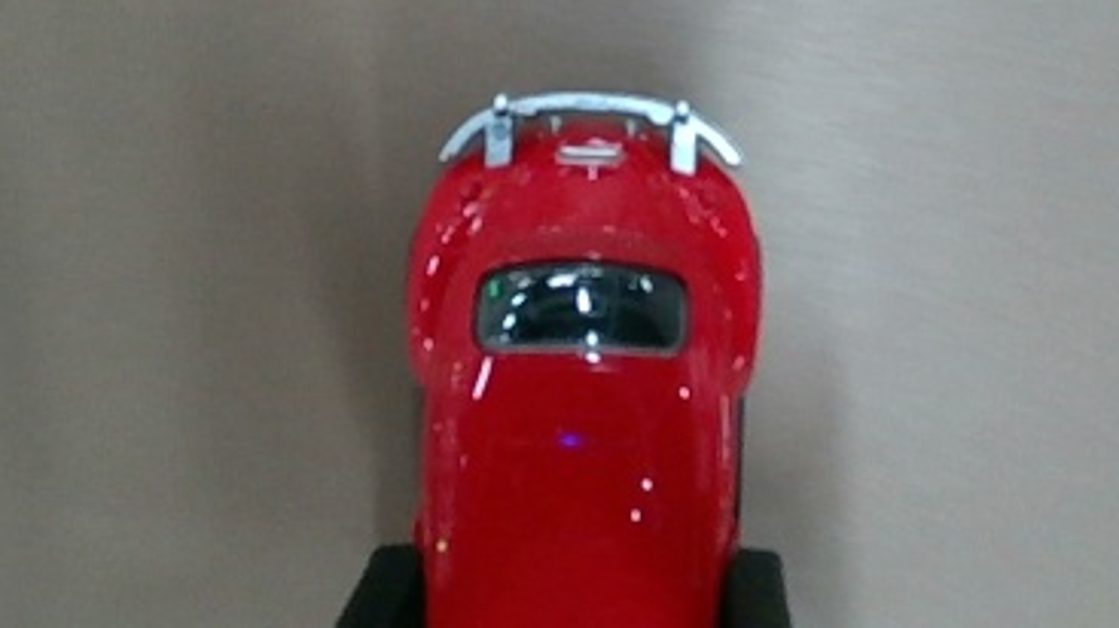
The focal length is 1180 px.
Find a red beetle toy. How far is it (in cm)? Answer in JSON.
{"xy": [586, 257], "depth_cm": 13.4}
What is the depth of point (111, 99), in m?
0.169
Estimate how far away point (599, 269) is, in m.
0.134
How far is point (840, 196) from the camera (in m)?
0.179
